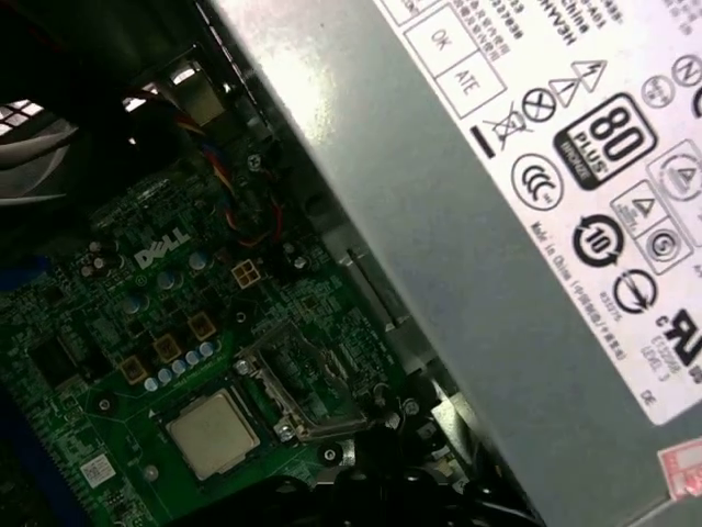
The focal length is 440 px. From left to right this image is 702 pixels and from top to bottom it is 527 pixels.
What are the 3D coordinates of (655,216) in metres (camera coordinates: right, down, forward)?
(0.040, -0.007, 0.056)

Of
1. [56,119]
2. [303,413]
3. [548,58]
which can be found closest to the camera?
[548,58]

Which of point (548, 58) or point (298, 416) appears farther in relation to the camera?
point (298, 416)

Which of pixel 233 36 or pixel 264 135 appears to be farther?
pixel 264 135

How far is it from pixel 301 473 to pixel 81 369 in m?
0.112

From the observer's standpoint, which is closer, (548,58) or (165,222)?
(548,58)

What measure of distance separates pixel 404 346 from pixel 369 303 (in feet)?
0.084

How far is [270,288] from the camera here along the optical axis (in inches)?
7.79

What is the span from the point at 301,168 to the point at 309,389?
0.102m

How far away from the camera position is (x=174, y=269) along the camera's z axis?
198 millimetres

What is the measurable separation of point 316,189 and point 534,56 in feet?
0.507

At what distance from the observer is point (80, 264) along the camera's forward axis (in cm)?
19.8

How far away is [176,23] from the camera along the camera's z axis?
0.140 meters

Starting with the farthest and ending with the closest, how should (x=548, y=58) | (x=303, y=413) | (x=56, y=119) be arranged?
1. (x=303, y=413)
2. (x=56, y=119)
3. (x=548, y=58)

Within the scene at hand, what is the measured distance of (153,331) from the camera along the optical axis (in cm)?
19.8

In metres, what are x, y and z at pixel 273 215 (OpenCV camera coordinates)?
(-0.035, -0.024, 0.198)

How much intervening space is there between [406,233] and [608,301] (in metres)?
0.028

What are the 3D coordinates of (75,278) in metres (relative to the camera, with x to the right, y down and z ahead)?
(-0.127, 0.004, 0.198)

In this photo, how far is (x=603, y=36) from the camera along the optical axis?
5.6 cm

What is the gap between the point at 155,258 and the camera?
198mm

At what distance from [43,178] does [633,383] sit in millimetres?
166

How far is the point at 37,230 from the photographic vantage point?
146 millimetres

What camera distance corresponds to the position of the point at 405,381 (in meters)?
0.199
